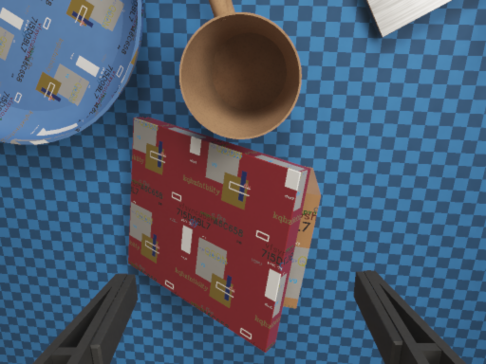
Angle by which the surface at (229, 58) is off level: 0°
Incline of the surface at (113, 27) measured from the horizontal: 0°
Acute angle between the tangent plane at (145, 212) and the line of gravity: 59°
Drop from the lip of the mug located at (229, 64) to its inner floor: 74 mm
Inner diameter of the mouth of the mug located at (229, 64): 73 mm
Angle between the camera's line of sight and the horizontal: 70°
